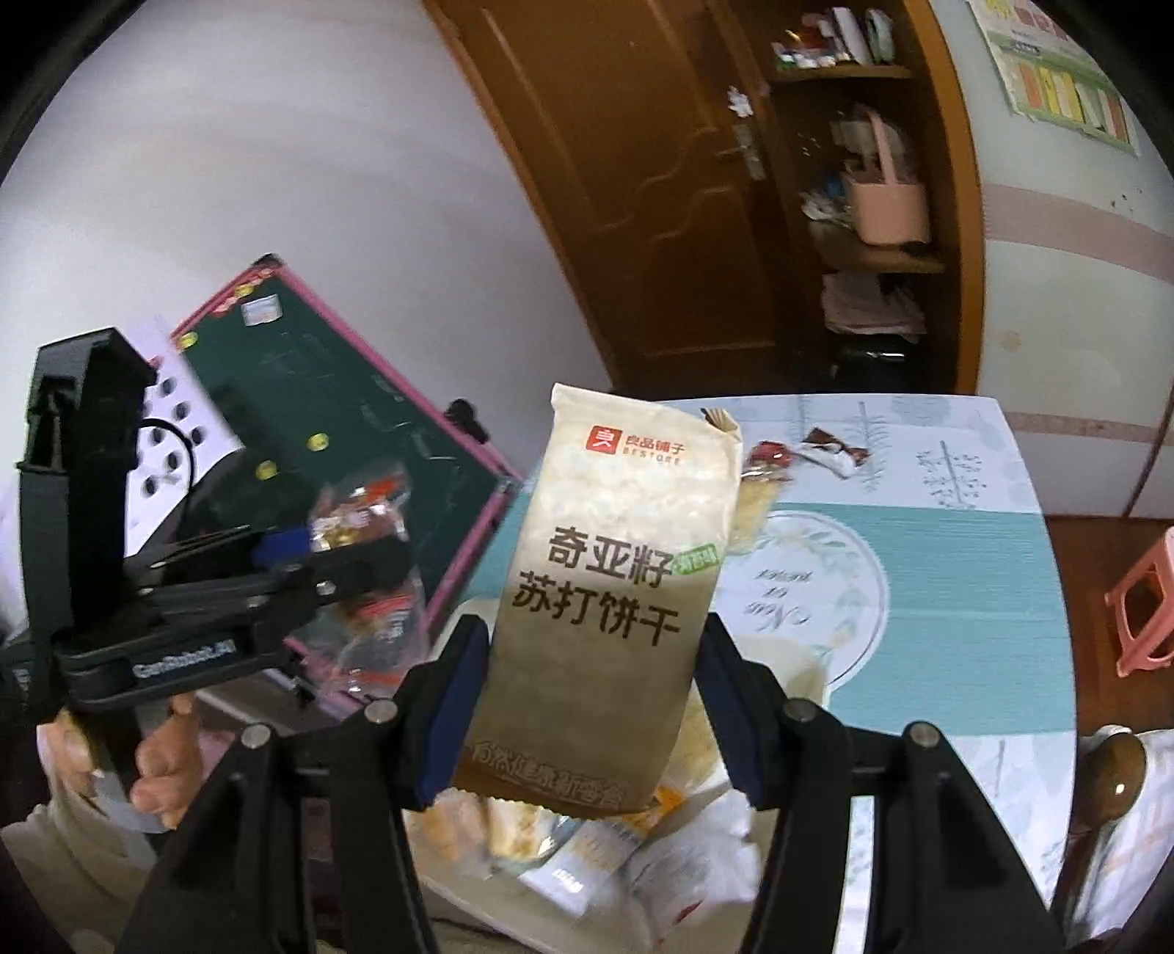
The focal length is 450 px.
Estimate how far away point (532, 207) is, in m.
1.340
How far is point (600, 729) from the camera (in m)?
0.105
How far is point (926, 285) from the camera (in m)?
0.755
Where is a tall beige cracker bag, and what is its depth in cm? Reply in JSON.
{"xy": [616, 573], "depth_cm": 11.4}
